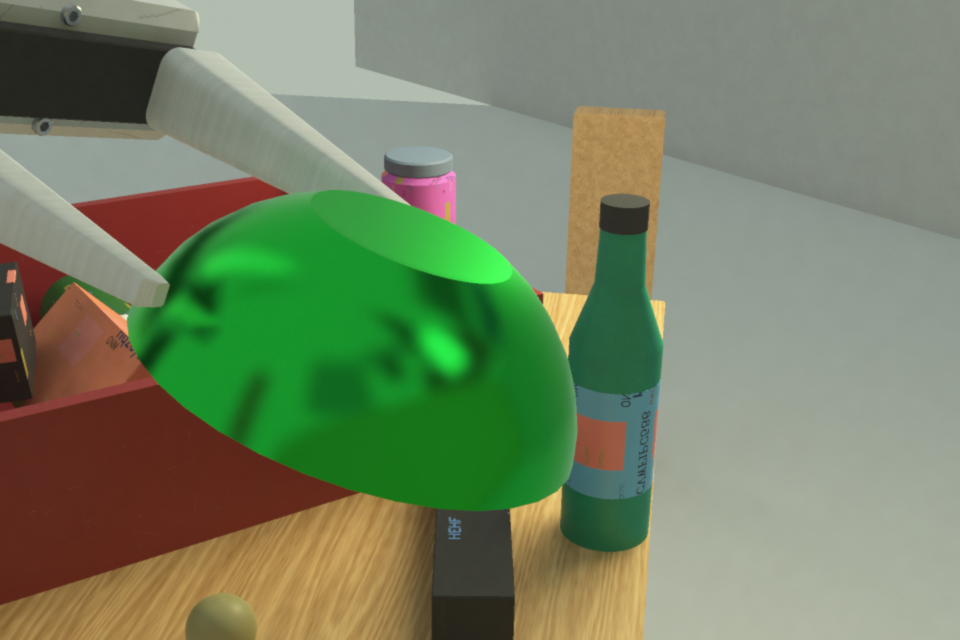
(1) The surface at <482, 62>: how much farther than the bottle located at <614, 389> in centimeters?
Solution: 462
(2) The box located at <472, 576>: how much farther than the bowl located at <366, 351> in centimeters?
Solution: 52
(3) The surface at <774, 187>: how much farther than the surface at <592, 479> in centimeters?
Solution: 347
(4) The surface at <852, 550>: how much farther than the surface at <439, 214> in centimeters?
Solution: 100
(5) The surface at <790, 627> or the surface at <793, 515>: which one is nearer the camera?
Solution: surface at <790, 627>
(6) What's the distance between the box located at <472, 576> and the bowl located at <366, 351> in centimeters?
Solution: 53
